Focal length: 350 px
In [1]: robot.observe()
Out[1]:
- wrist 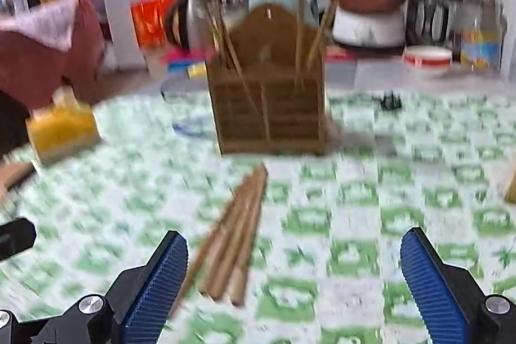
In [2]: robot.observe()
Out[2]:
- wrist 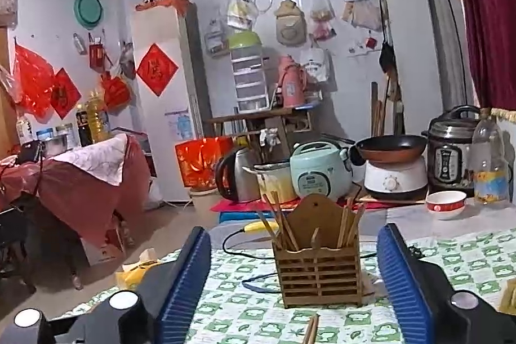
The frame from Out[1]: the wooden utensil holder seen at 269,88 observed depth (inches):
16.7
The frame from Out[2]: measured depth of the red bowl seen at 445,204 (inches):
34.7
